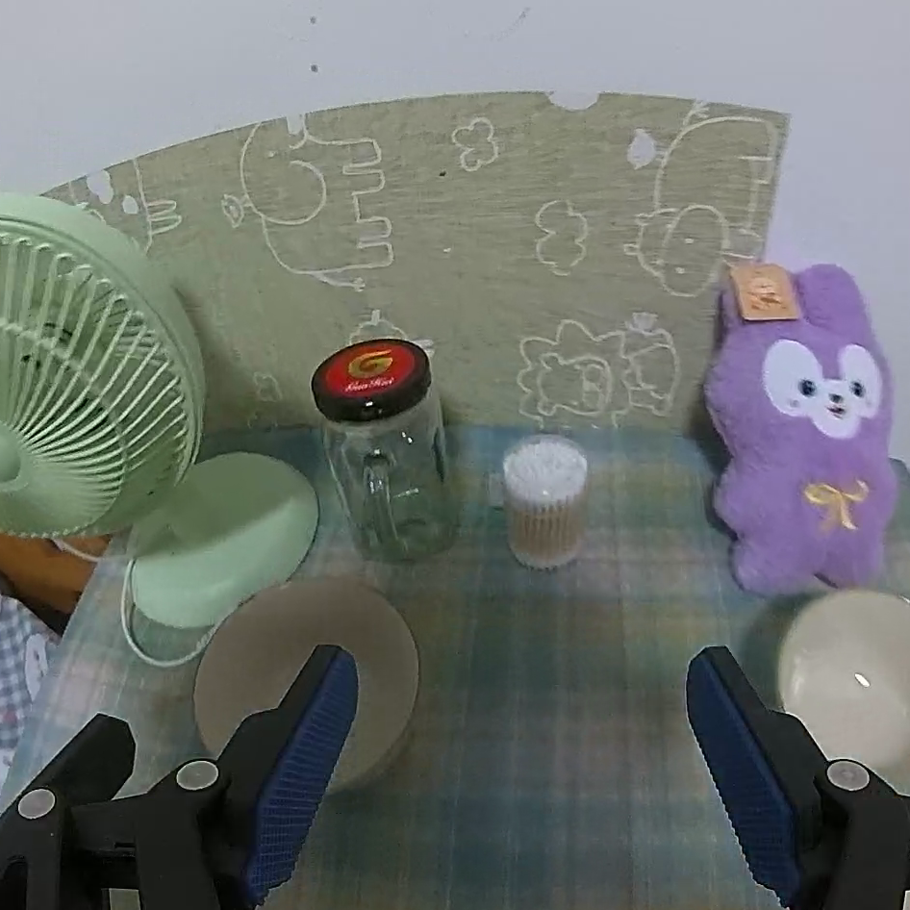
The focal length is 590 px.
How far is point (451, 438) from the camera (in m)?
0.489
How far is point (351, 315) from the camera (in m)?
0.423
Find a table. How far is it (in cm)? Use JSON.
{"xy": [524, 902], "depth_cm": 25.4}
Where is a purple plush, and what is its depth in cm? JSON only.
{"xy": [809, 461], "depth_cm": 33.8}
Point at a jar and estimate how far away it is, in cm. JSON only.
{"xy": [391, 461], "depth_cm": 33.6}
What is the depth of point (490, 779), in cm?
30.5
